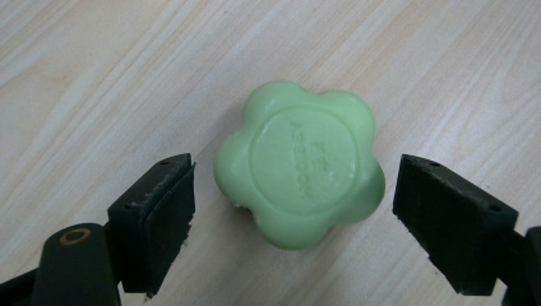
Question: In terms of distance from the camera, does pixel (223, 35) exceed pixel (290, 143)? (Y/N)
Answer: Y

Question: which of pixel (309, 151) and pixel (21, 242) does the camera see from farther away
Use a full sentence.
Answer: Comparing how far pixel (309, 151) and pixel (21, 242) are from the camera, the farther is pixel (21, 242).

Question: Which one's nearer, pixel (255, 101) or pixel (132, 205)? Use a full sentence.
Answer: Of pixel (132, 205) and pixel (255, 101), the one nearer the lens is pixel (132, 205).

Question: i need the depth for pixel (310, 203)
A rough figure will do. Use a full sentence.
Answer: The z-distance from the camera to pixel (310, 203) is 10 centimeters.

Question: What's the length of the vector from pixel (255, 101) to pixel (290, 143)? A rough figure will do. Use a full sentence.
Answer: The segment joining pixel (255, 101) and pixel (290, 143) has a length of 2 centimeters.

Question: Estimate the true distance between pixel (310, 203) and pixel (21, 242). A rough figure will do. Use a full sentence.
Answer: The distance separating pixel (310, 203) and pixel (21, 242) is roughly 14 centimeters.

Question: Quick check: how far is pixel (223, 35) from pixel (132, 205)? A rough figure will do. Use a full sentence.
Answer: Pixel (223, 35) and pixel (132, 205) are 10 centimeters apart.

